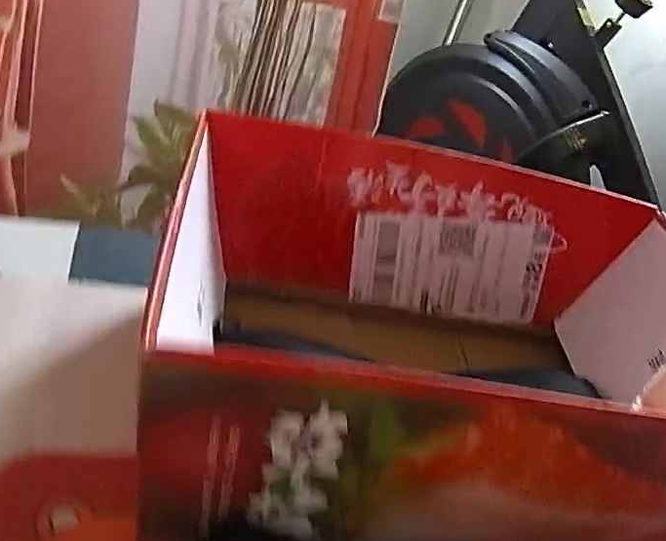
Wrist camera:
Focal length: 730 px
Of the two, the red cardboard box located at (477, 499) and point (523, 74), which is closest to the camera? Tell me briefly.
The red cardboard box located at (477, 499) is in front.
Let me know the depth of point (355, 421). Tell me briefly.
Roughly 9.7 inches.
